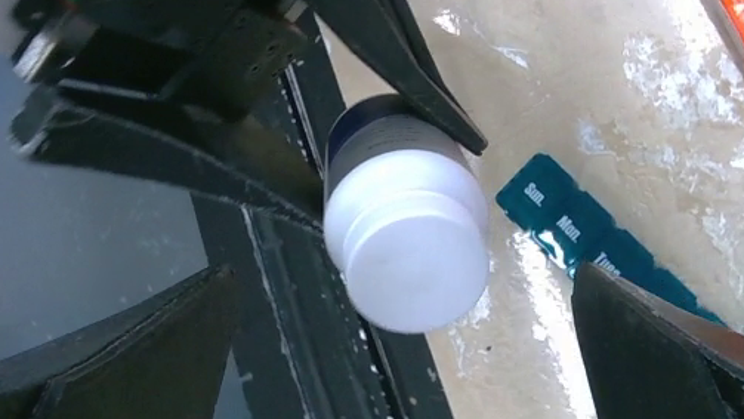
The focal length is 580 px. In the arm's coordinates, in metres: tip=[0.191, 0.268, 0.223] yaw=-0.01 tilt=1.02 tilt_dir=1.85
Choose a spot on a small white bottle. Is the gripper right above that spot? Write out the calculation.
Small white bottle: pixel (404, 200)
Where the gripper would land: (410, 275)
Offset right in the image ≈ -0.001 m
Offset up in the image ≈ 0.020 m
Image right, in the arm's axes = (cos(yaw), sin(yaw)) = (cos(-0.01), sin(-0.01)) = (1.000, -0.010)
Image up, in the arm's axes = (-sin(yaw), cos(yaw)) = (0.010, 1.000)
Move = offset right · image right + offset up · image up = -0.001 · (1.000, -0.010) + 0.020 · (0.010, 1.000) = (-0.001, 0.020) m
Target = tip + move = (0.191, 0.268) + (-0.001, 0.020) = (0.190, 0.288) m
Distance to move = √((-0.001)² + 0.020²) = 0.02002 m
Lined up (within 0.02 m)? 0.02002 ≥ 0.02, so no
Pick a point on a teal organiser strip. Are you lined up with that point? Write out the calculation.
Teal organiser strip: pixel (542, 197)
Where the gripper would land: (410, 275)
Offset right in the image ≈ -0.003 m
Offset up in the image ≈ 0.036 m
Image right, in the arm's axes = (cos(yaw), sin(yaw)) = (cos(-0.01), sin(-0.01)) = (1.000, -0.010)
Image up, in the arm's axes = (-sin(yaw), cos(yaw)) = (0.010, 1.000)
Move = offset right · image right + offset up · image up = -0.003 · (1.000, -0.010) + 0.036 · (0.010, 1.000) = (-0.003, 0.036) m
Target = tip + move = (0.191, 0.268) + (-0.003, 0.036) = (0.188, 0.304) m
Distance to move = √((-0.003)² + 0.036²) = 0.036 m
Lined up (within 0.02 m)? 0.036 ≥ 0.02, so no
